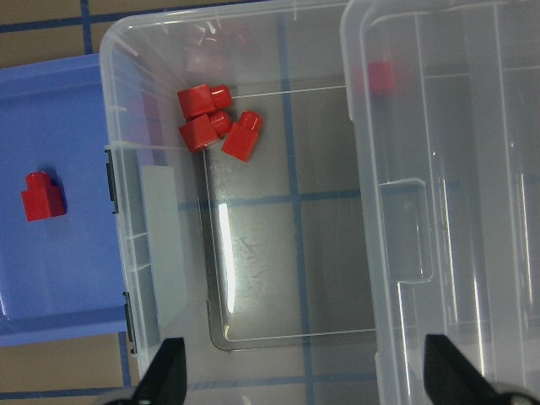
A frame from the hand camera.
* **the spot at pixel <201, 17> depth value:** 0.31 m
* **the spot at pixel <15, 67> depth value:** 0.45 m
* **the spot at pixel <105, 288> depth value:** 0.50 m
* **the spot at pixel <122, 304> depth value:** 0.50 m
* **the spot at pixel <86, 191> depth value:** 0.49 m
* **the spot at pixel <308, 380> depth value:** 0.50 m
